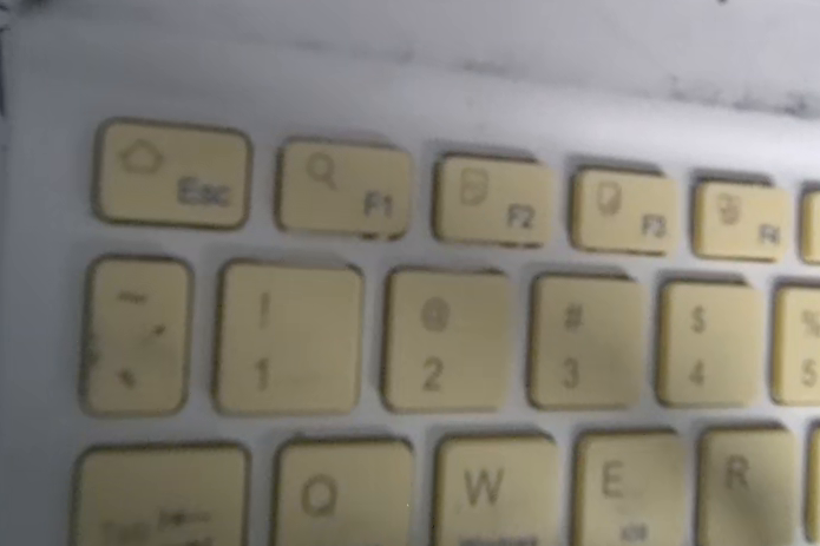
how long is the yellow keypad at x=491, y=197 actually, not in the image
13 millimeters.
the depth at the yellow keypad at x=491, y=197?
87 millimeters.
